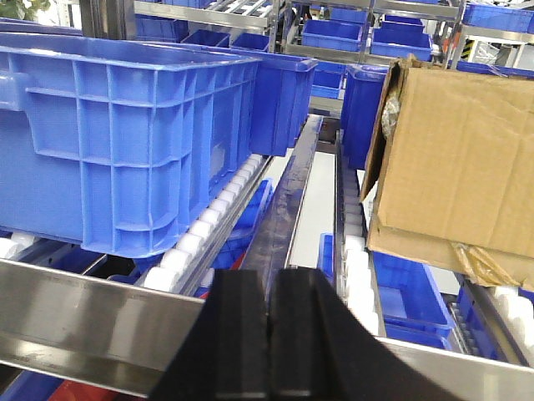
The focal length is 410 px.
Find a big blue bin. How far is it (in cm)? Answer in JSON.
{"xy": [125, 134], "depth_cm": 33.4}
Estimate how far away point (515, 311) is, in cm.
39.7
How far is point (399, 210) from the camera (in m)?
0.428
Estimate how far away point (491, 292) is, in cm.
43.6
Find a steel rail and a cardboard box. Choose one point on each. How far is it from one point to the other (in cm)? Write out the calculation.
Steel rail: at (76, 321), depth ≈ 31.2 cm
Cardboard box: at (459, 158), depth ≈ 40.1 cm
Gap across the image ≈ 34.9 cm
Depth gap = 40.1 - 31.2 = 8.9 cm
Straight-line distance = √(gap across the image² + depth gap²) = √(34.9² + 8.9²) = 36.0 cm
